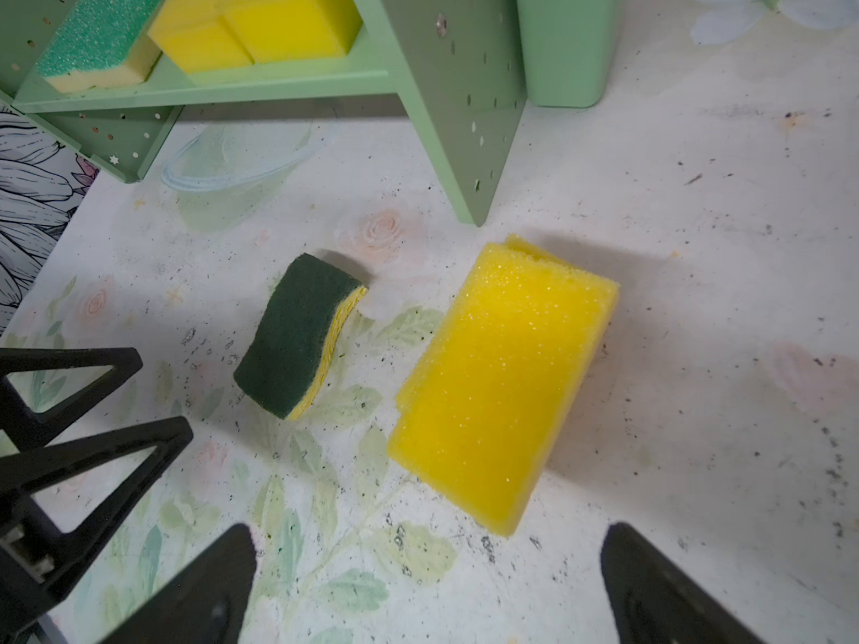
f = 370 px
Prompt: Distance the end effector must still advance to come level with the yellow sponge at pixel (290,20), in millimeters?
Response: 167

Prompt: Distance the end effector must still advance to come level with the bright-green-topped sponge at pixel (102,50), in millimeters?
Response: 268

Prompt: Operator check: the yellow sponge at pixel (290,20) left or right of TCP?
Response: left

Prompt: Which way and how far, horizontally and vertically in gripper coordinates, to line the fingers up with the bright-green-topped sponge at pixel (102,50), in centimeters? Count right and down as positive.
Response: (-23.3, -13.9)

